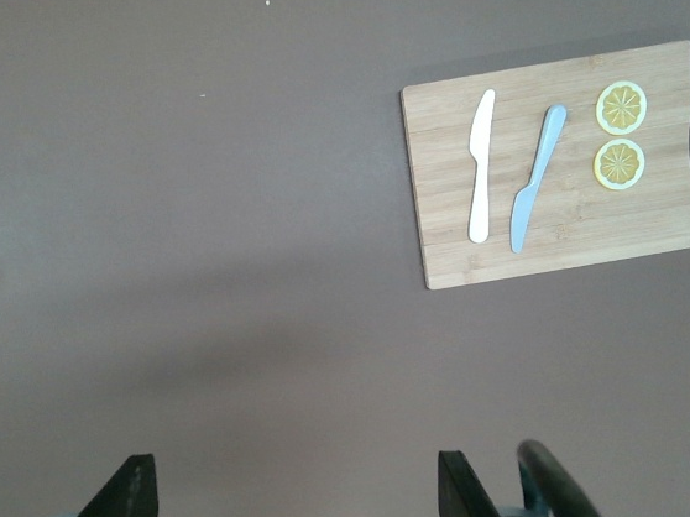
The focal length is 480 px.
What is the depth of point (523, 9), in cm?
53.5
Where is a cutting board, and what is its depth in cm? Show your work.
Location: (581, 224)
Endpoints: (414, 188), (687, 144)
Apparent size = sqrt((687 - 414)^2 + (188 - 144)^2) = 277 px
True size: about 32.3 cm
Distance = focal length * true size / apparent size = 480 * 32.3 / 277 = 56.0 cm
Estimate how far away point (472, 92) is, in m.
0.540
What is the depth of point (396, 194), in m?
0.569
